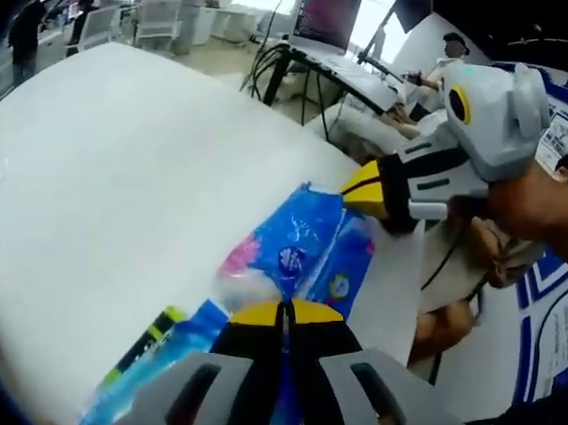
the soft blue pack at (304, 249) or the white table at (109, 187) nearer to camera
the soft blue pack
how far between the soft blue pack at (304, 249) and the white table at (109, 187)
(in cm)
20.3 cm
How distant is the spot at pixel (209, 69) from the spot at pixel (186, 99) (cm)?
242.8 cm
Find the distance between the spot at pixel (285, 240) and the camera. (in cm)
13.7 cm
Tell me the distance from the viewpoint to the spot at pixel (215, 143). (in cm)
25.2 cm
